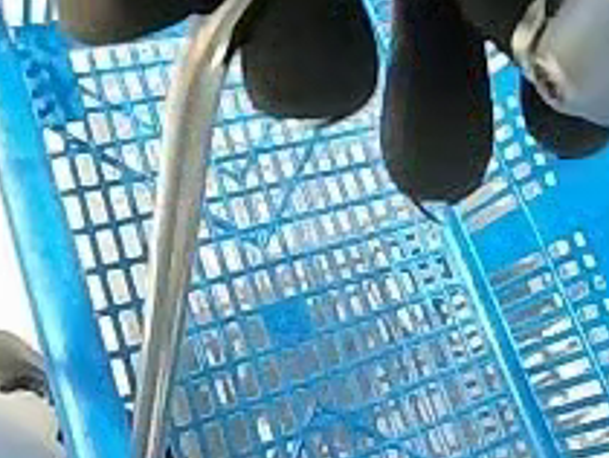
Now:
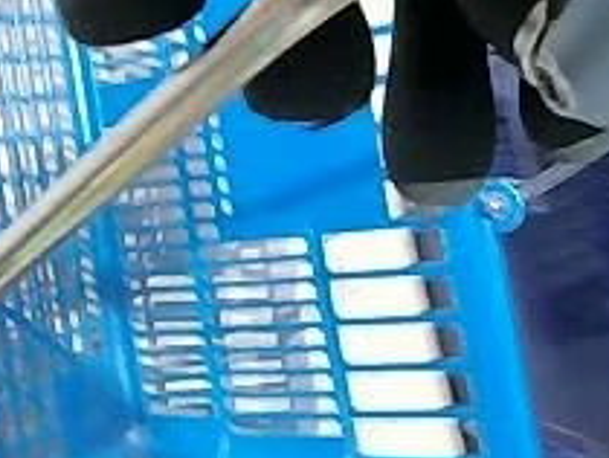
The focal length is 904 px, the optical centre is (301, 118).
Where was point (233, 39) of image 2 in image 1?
moved
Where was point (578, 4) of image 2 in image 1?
on the gripper
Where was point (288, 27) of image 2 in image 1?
moved
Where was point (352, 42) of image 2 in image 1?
on the gripper
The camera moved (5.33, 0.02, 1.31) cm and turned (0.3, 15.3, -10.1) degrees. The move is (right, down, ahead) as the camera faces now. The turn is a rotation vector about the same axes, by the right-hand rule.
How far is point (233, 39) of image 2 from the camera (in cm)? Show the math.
In image 1: it moved, so can't triangulate
Depth: about 10.4 cm
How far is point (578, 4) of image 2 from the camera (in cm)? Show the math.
In image 1: it moves with the camera, so can't triangulate
Depth: about 9.1 cm
